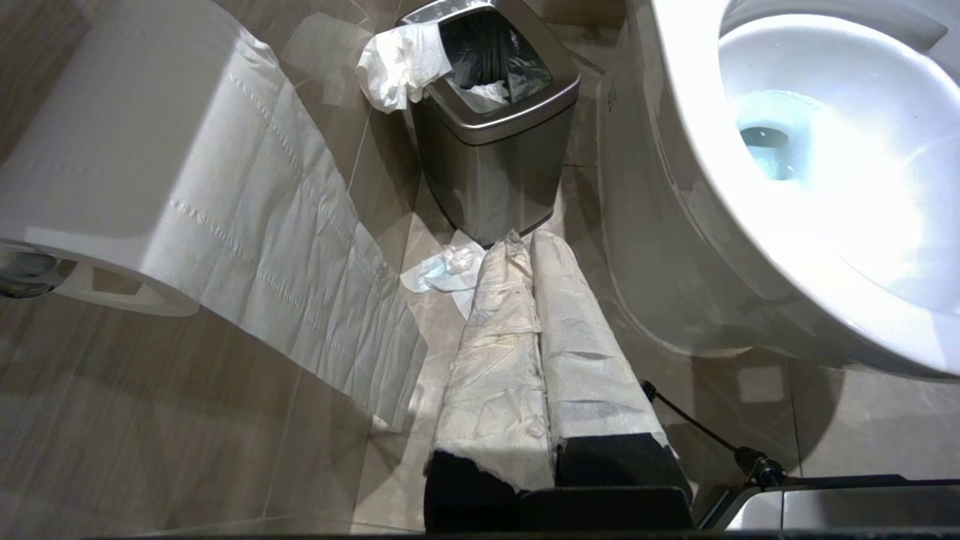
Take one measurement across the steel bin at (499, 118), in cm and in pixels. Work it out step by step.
Real size ~ 21.3 cm
Opposite edges: (413, 130), (573, 109)
Size in the image = sqrt((573 - 413)**2 + (130 - 109)**2) = 161 px
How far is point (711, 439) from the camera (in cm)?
69.8
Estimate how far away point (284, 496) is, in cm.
46.4
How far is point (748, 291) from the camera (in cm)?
38.2
